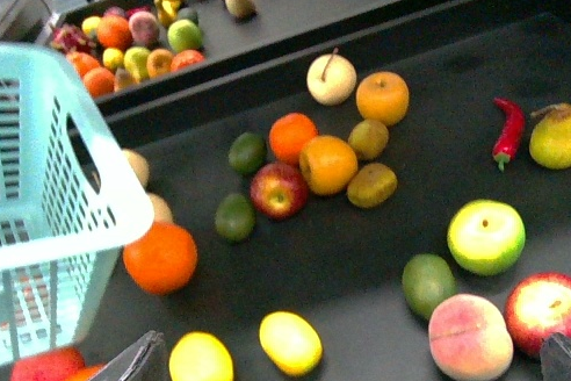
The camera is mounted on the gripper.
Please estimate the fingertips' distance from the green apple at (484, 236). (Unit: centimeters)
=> About 43.0 cm.
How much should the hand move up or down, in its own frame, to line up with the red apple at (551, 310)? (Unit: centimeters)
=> Down by 19.0 cm.
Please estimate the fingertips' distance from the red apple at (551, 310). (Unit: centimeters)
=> About 38.2 cm.
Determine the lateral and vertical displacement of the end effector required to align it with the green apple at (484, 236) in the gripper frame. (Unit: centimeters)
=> Right by 17.4 cm, then down by 16.8 cm.
